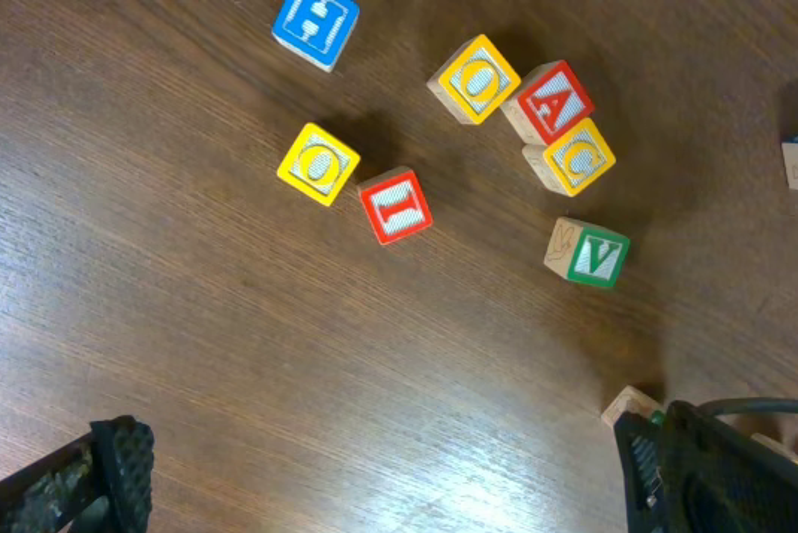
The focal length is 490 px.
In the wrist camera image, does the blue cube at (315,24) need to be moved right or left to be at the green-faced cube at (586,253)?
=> Right.
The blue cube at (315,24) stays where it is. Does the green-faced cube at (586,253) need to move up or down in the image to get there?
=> Up.
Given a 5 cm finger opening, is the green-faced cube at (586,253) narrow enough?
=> Yes.
